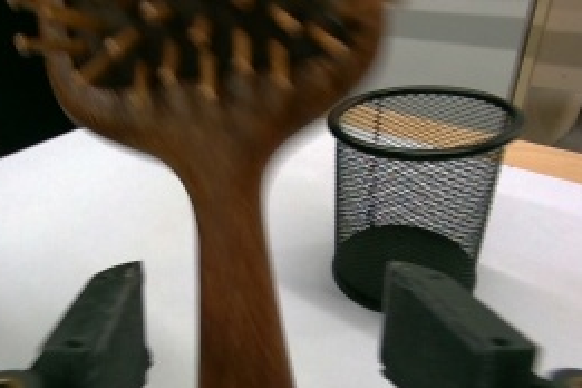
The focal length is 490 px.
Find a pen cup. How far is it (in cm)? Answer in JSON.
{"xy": [420, 190], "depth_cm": 22.2}
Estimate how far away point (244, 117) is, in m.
0.107
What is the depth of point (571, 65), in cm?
118.9
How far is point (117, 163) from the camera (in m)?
0.468
